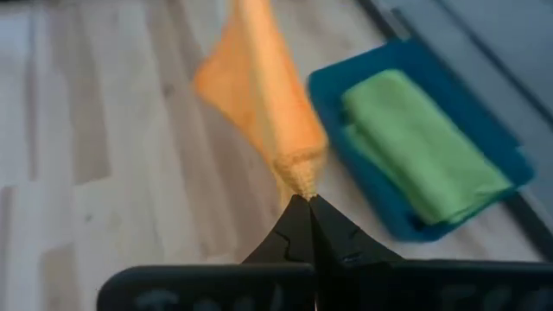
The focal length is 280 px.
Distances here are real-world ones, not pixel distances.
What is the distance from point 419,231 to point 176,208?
30.9cm

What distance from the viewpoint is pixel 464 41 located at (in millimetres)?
534

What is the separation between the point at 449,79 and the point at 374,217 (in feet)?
0.745

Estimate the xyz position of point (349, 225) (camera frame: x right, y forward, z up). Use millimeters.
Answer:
(20, 78, -19)

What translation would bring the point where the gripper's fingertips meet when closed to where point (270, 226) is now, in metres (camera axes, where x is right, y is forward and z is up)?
(-0.019, 0.246, -0.070)

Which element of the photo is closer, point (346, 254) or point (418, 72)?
point (346, 254)

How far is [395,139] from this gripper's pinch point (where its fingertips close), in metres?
0.279

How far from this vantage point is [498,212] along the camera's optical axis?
383 millimetres

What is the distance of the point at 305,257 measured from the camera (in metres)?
0.063

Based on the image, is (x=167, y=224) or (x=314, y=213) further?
(x=167, y=224)

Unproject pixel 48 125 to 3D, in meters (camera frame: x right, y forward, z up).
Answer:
(-0.327, 0.396, 0.045)

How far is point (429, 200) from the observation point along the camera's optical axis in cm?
32.9

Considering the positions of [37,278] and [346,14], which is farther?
[346,14]

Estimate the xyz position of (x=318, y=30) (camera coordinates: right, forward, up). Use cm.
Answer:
(7.6, 51.4, 23.2)

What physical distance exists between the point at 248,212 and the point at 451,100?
33.0 cm

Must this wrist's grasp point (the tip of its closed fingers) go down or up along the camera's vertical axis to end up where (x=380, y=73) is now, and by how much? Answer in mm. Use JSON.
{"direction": "up", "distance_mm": 133}

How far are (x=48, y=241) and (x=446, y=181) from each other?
47.7 cm

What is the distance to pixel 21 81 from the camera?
0.426m

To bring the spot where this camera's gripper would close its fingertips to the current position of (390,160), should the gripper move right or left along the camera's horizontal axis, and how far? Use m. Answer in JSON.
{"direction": "right", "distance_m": 0.132}

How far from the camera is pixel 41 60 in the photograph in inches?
17.54

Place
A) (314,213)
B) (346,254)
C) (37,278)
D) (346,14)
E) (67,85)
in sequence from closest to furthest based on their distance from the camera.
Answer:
1. (346,254)
2. (314,213)
3. (37,278)
4. (67,85)
5. (346,14)

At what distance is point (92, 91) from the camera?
1.397ft

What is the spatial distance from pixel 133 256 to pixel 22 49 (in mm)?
399

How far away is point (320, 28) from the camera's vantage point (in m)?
0.516

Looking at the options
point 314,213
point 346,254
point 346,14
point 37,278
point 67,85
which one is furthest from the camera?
point 346,14

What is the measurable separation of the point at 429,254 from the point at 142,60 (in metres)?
0.513

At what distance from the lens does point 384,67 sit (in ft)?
1.449
